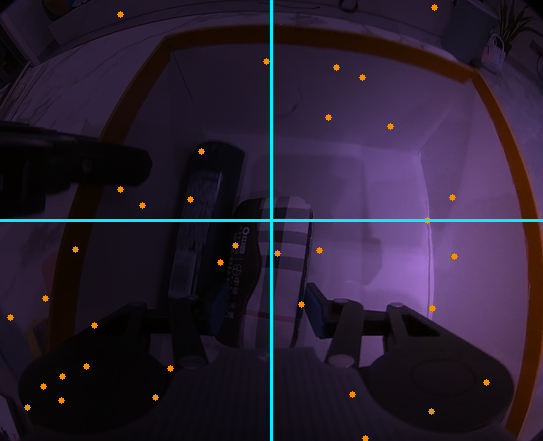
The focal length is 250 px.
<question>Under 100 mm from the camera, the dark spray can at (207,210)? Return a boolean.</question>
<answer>false</answer>
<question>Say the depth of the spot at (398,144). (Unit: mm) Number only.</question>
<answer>194</answer>
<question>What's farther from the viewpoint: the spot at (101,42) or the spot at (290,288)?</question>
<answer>spot at (101,42)</answer>
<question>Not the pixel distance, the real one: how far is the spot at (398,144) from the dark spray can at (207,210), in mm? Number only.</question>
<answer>168</answer>
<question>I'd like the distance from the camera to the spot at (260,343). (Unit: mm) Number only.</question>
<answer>119</answer>
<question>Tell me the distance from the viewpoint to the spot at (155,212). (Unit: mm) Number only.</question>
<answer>161</answer>
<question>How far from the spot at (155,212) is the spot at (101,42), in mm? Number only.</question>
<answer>503</answer>
